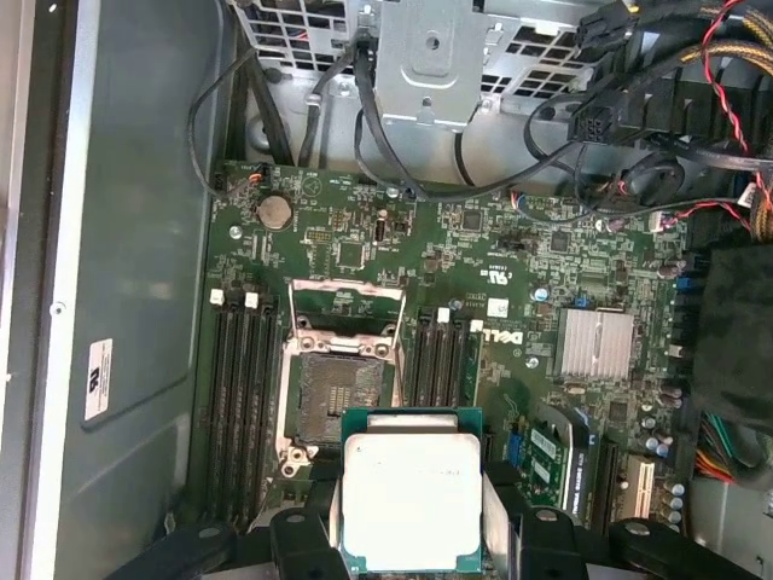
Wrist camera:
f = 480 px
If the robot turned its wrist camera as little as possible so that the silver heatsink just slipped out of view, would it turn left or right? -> left
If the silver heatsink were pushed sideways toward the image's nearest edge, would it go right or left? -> right
